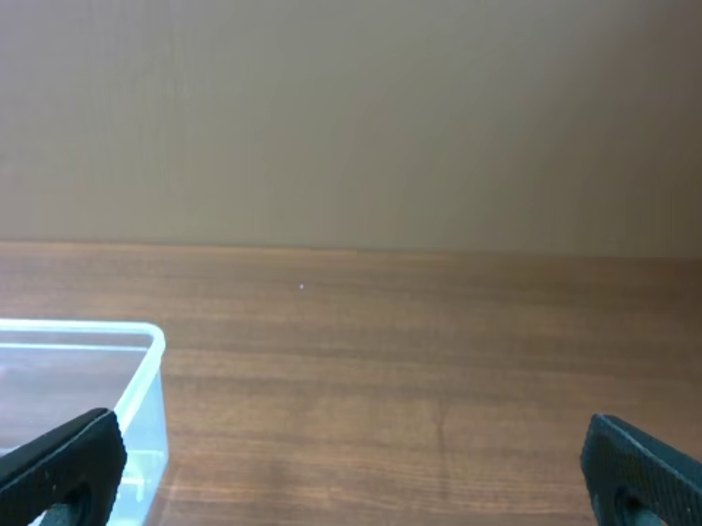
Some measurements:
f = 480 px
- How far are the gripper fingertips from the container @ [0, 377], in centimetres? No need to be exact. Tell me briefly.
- The fingertips are 31 cm from the container.
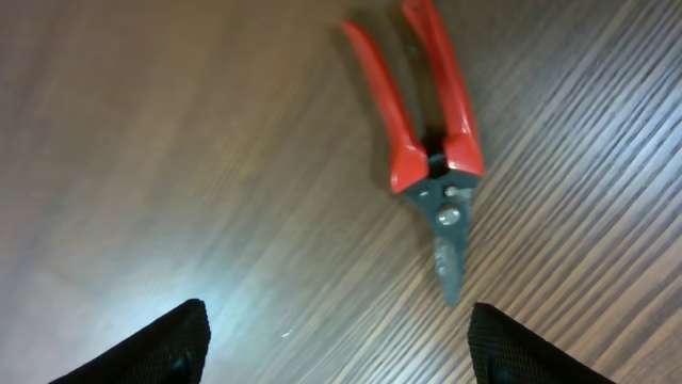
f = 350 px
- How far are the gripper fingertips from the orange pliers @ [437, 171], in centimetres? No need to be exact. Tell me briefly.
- The fingertips are 12 cm from the orange pliers.
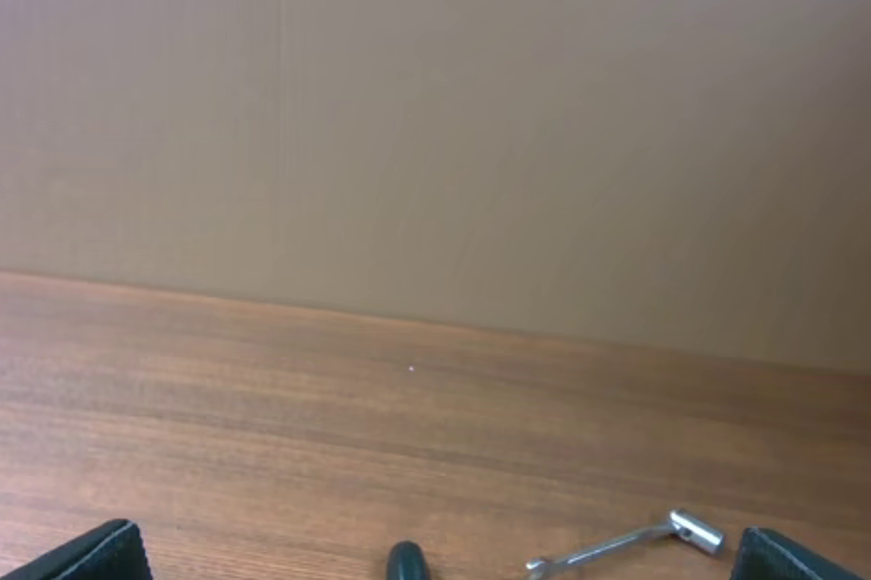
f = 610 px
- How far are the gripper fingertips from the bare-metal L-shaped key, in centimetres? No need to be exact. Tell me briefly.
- The fingertips are 33 cm from the bare-metal L-shaped key.
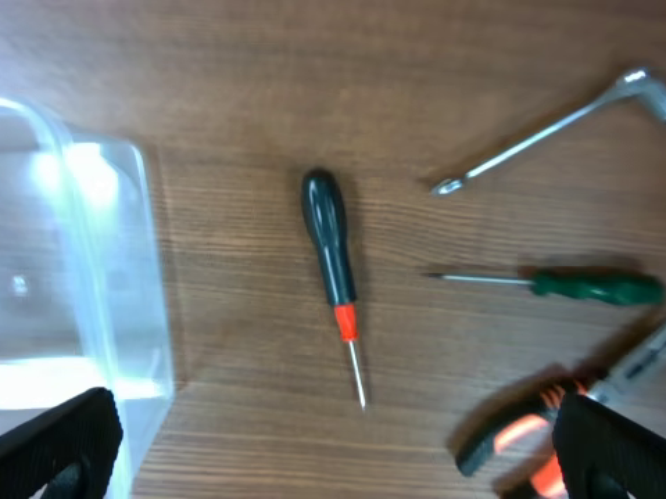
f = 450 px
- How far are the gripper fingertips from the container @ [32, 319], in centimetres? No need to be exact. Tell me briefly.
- The fingertips are 25 cm from the container.
